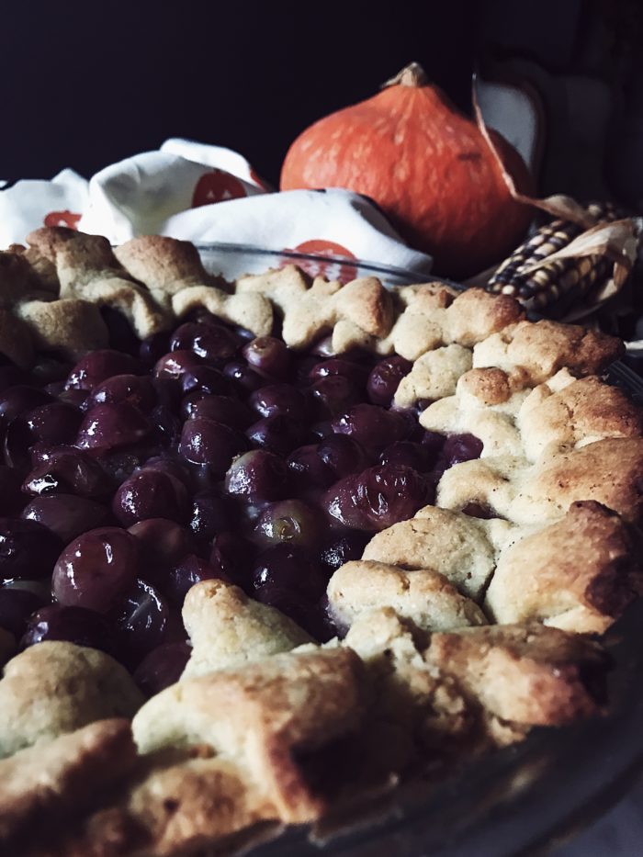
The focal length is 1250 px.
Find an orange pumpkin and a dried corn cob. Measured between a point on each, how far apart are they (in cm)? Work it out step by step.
Orange pumpkin: at (419, 173), depth ≈ 74.5 cm
Dried corn cob: at (556, 273), depth ≈ 64.5 cm
Difference in the image plane ≈ 9.6 cm
Depth difference = 74.5 − 64.5 = 10.0 cm
Distance = √(difference in the image plane² + depth difference²) = √(9.6² + 10.0²) = 13.9 cm
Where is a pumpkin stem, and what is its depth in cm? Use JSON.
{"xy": [409, 77], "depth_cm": 78.2}
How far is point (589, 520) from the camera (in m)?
0.433
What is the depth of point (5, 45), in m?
0.935
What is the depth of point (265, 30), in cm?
99.7
